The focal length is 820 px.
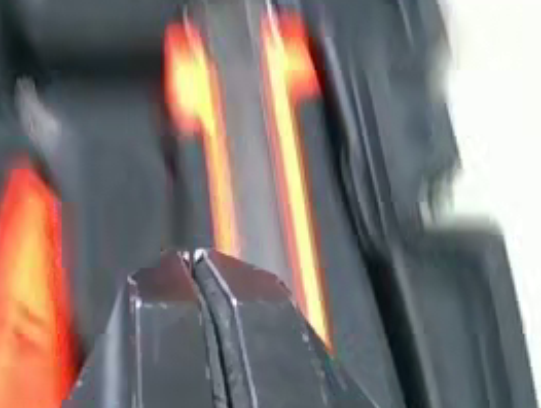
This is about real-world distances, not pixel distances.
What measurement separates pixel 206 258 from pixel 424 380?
6.1cm

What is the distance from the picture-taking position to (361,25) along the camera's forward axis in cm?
16.5

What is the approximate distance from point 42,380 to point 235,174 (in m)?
0.052

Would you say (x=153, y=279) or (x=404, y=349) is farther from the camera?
(x=404, y=349)

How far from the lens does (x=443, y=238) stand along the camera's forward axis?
14.1 cm

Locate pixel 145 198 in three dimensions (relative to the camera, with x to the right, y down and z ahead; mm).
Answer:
(-22, -1, 142)

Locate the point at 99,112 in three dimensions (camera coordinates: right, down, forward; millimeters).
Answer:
(-33, -18, 153)

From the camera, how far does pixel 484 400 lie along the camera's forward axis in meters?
0.127

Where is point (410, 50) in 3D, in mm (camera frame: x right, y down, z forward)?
(26, -29, 162)

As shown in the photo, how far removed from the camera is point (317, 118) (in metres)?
0.159

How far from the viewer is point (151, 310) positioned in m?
0.070

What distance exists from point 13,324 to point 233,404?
0.075 m

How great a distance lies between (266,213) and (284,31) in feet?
0.147

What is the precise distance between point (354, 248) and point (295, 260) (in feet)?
0.037

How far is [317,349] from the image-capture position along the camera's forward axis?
0.072 m

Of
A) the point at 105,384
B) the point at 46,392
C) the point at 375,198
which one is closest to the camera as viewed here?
the point at 105,384

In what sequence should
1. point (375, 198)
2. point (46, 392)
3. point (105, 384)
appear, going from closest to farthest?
point (105, 384)
point (46, 392)
point (375, 198)

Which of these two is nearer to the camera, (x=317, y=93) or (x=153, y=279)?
(x=153, y=279)

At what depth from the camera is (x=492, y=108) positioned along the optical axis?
0.193 m

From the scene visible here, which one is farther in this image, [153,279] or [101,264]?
[101,264]

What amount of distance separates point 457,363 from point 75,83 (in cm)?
9.1

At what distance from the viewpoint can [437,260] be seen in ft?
0.457

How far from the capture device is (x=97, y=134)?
14.9cm
